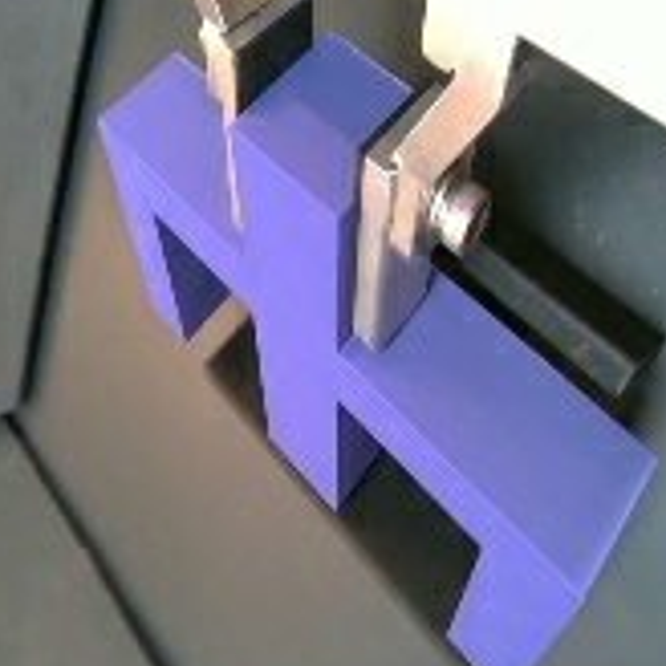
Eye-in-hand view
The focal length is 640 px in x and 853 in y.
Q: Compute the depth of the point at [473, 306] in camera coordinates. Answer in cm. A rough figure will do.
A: 15cm.
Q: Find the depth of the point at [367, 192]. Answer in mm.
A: 118mm.
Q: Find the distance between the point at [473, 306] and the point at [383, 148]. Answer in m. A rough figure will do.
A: 0.05m.
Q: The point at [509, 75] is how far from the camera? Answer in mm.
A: 100mm.
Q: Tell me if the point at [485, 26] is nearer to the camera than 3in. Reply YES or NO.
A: NO.
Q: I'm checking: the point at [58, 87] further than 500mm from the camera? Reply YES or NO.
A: NO.
